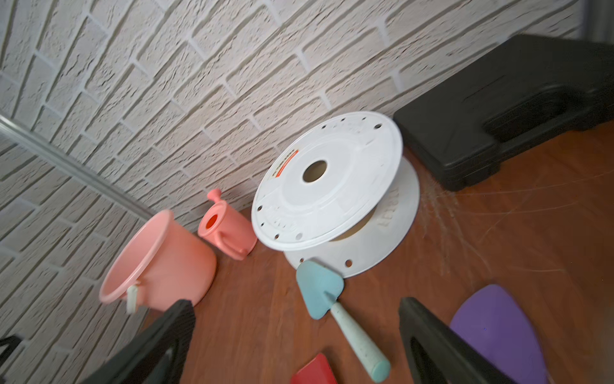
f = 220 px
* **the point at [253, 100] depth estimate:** 50 cm
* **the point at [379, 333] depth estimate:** 28 cm
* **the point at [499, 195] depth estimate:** 29 cm
